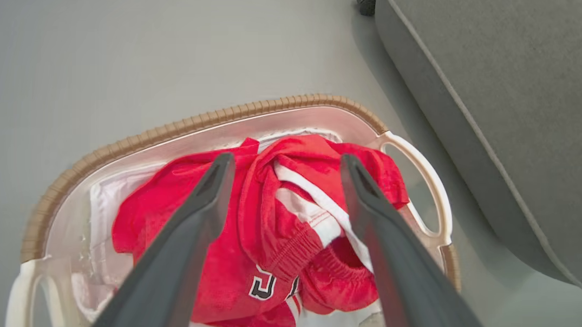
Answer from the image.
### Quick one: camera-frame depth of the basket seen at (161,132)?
From the viewpoint of this photo, the basket seen at (161,132) is 19.2 cm away.

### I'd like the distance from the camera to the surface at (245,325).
Along the camera's viewing axis, the surface at (245,325) is 22.5 cm out.

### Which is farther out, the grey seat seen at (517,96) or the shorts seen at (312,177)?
As for the grey seat seen at (517,96) and the shorts seen at (312,177), the farther away is the grey seat.

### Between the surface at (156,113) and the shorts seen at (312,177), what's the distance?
Taking depth into account, the surface at (156,113) and the shorts seen at (312,177) are 25.0 cm apart.

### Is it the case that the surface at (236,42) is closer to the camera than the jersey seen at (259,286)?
No

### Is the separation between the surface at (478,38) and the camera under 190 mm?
No

